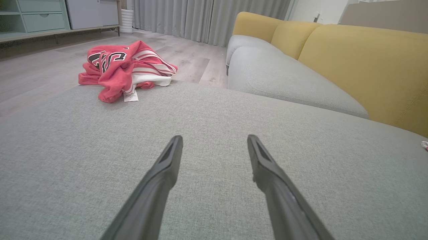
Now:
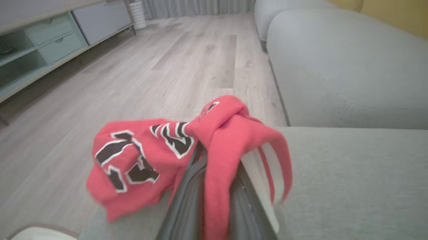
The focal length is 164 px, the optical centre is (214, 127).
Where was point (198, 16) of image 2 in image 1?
[181, 38]
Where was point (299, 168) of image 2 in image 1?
[202, 89]
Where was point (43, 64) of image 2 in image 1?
[21, 31]
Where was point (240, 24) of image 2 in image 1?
[215, 53]
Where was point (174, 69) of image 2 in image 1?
hidden
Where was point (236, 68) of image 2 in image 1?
[201, 79]
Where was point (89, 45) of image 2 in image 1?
[71, 29]
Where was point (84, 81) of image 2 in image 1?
[56, 57]
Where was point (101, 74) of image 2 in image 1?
[76, 55]
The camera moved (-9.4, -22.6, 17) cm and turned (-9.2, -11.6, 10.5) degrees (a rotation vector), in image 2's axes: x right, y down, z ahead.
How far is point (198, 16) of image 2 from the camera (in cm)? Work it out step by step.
In image 1: (181, 38)
Lens distortion: small
Without the rotation = (181, 38) rotated by (9.2, 11.6, -10.5) degrees = (194, 9)
Disparity in y = 9 − 16 = -7 px, too small to triangulate
Depth by eye ≈ 300.2 cm
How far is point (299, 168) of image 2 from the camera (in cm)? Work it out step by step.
In image 1: (202, 89)
Lens distortion: small
Without the rotation = (202, 89) rotated by (9.2, 11.6, -10.5) degrees = (226, 60)
Disparity in y = 60 − 168 = -108 px
Pixels from centre = 60 − 127 = -67 px
Depth = (focal length × move down − pixels from centre × move ahead) / disparity = (164 × (-22.6) − (-67) × 17) / (-108) = (-3706.4 − (-1139)) / (-108) = -2567.4 / (-108) = 23.8 cm
